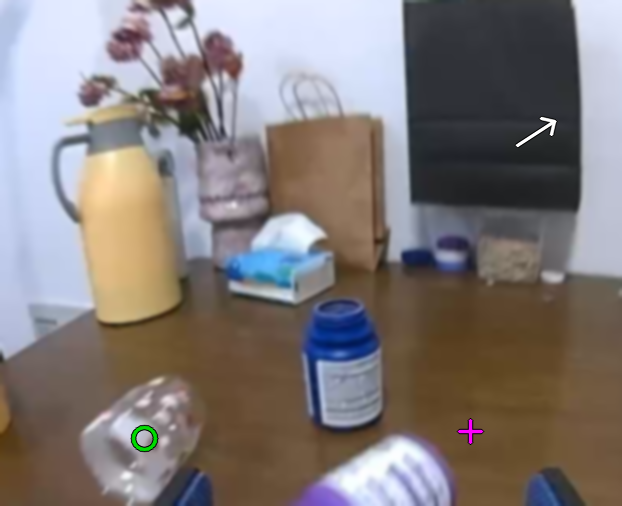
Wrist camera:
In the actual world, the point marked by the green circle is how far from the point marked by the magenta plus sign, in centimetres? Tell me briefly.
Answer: Around 25.2 cm, point to point.
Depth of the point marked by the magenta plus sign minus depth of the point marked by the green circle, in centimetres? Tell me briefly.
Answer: by 5.8 cm
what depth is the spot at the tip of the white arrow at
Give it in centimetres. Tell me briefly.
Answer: Looks like 58.8 cm.
